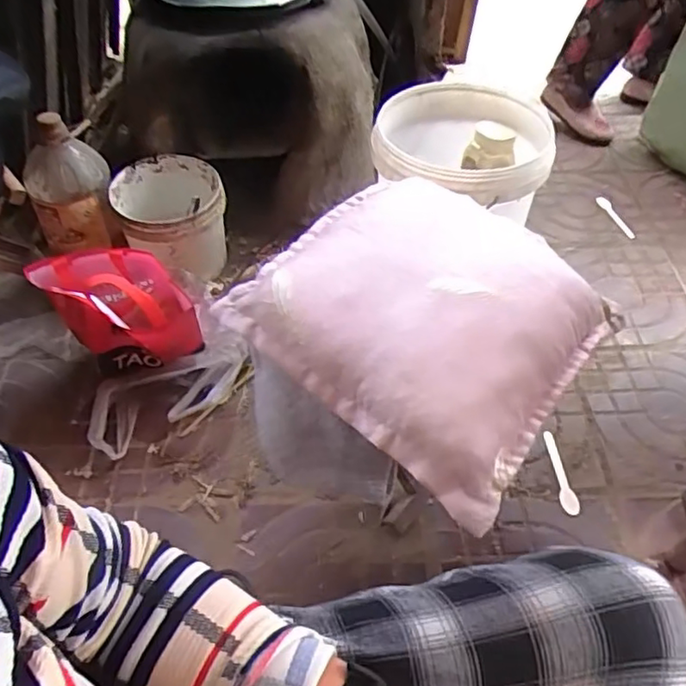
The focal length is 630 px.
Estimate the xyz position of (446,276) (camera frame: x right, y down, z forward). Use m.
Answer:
(0.129, -0.083, 0.775)

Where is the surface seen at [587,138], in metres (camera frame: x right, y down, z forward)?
(0.695, -0.582, 1.780)

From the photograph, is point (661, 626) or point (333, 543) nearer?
point (661, 626)

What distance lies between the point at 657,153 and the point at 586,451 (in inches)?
41.16

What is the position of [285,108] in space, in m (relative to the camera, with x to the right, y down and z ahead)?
(-0.111, -0.453, 1.206)

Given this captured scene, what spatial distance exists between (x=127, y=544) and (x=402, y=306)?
440 mm

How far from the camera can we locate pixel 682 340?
128.2 centimetres

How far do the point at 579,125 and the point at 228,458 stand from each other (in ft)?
4.52

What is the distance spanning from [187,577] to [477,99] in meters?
1.02

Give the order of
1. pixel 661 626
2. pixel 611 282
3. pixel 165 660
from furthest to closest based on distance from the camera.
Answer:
pixel 611 282 > pixel 661 626 > pixel 165 660

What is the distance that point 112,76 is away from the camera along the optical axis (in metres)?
1.72

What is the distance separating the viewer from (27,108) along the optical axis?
1049 millimetres

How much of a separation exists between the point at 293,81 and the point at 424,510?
80.6cm

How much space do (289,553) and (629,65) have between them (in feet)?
5.75

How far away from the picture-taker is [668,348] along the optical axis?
1262mm

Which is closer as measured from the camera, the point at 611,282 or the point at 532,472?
the point at 532,472

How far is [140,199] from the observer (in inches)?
50.03

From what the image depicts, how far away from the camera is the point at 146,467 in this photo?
1051 millimetres

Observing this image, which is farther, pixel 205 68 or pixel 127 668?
pixel 205 68

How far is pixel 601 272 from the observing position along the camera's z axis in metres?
1.41

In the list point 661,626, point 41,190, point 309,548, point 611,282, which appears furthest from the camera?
point 611,282

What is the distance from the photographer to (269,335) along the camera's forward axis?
0.76 meters

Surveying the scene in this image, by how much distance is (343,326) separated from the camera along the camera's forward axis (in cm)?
73.5
